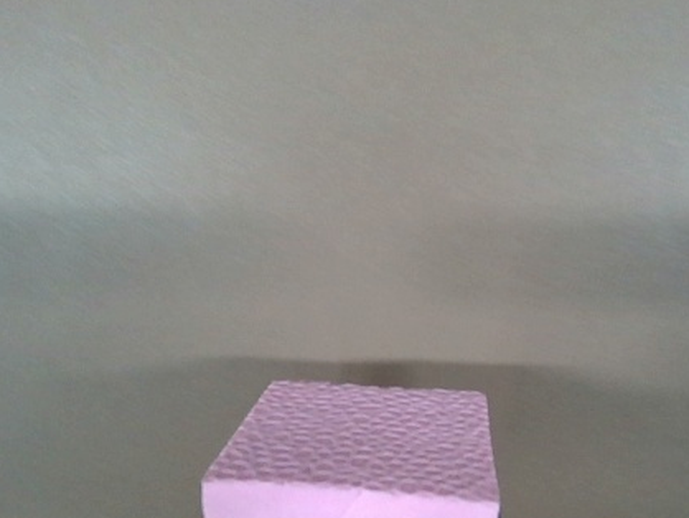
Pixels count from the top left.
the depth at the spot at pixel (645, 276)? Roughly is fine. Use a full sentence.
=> The distance between the camera and the spot at pixel (645, 276) comes out to 21 cm.
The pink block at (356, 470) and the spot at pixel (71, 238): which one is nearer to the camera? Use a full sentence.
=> Between the pink block at (356, 470) and the spot at pixel (71, 238), the one that comes first in depth is the pink block at (356, 470).
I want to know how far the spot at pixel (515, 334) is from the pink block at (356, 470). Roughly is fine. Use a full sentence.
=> The pink block at (356, 470) lies at a distance from the spot at pixel (515, 334) of about 11 cm.
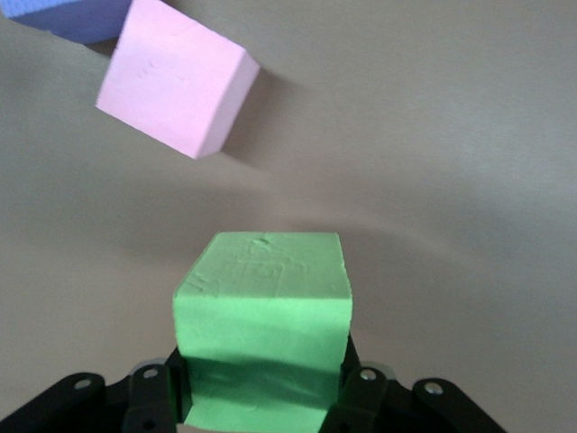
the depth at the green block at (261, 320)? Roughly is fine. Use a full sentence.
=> The distance between the camera and the green block at (261, 320) comes out to 11 cm.
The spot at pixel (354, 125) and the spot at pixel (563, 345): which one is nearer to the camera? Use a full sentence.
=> Between the spot at pixel (354, 125) and the spot at pixel (563, 345), the one that comes first in depth is the spot at pixel (354, 125).
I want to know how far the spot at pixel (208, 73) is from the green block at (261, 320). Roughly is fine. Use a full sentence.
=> The green block at (261, 320) lies at a distance from the spot at pixel (208, 73) of about 13 cm.
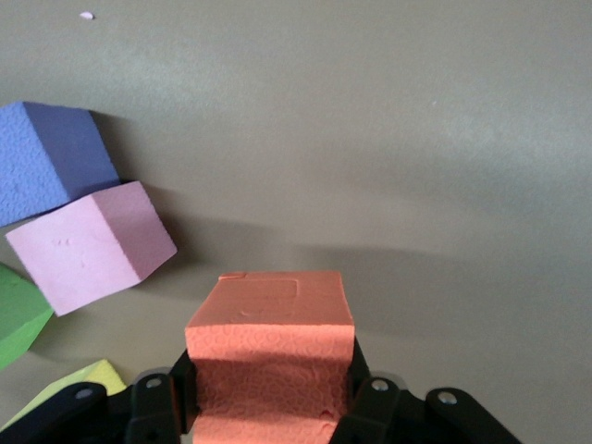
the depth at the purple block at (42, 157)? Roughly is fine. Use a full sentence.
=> The distance between the camera and the purple block at (42, 157) comes out to 20 cm.
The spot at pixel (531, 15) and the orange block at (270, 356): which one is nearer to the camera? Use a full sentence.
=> Between the spot at pixel (531, 15) and the orange block at (270, 356), the one that comes first in depth is the orange block at (270, 356).
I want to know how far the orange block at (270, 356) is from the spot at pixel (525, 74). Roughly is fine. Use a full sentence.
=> The spot at pixel (525, 74) lies at a distance from the orange block at (270, 356) of about 24 cm.
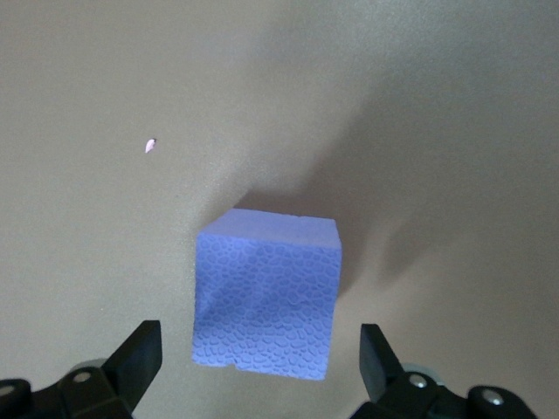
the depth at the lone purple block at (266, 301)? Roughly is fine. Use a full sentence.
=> The distance between the camera and the lone purple block at (266, 301) comes out to 14 cm.
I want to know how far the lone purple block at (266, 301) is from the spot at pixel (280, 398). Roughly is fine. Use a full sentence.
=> The spot at pixel (280, 398) lies at a distance from the lone purple block at (266, 301) of about 11 cm.
